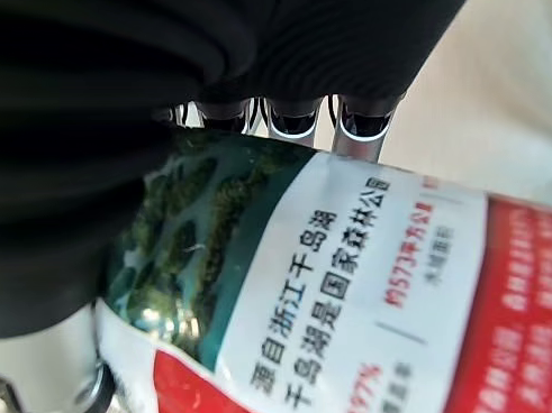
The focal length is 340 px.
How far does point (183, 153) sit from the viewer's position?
0.268 feet

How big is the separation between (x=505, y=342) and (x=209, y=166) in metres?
0.065

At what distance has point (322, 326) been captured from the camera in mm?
59

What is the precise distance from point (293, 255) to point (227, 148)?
0.032m

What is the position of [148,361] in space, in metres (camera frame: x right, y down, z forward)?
(-0.026, 0.031, 0.067)

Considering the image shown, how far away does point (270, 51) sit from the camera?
64mm

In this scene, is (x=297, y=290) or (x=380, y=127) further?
(x=380, y=127)

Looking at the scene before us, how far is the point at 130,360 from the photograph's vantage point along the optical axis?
70 millimetres

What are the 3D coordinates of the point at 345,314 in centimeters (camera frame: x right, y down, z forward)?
(1.2, 1.9, 5.9)

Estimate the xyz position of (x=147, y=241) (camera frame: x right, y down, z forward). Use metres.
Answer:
(-0.028, 0.008, 0.074)

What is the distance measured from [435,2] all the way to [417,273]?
0.148 feet

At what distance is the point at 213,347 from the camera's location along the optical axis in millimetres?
62

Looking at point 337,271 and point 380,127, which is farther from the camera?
point 380,127

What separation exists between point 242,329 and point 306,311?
1.2 cm

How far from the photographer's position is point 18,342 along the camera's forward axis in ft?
0.198

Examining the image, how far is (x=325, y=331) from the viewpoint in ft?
0.193

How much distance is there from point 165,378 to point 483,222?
68 mm

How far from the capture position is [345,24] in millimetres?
59

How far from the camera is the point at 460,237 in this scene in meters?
0.064

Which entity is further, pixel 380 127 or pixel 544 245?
pixel 380 127
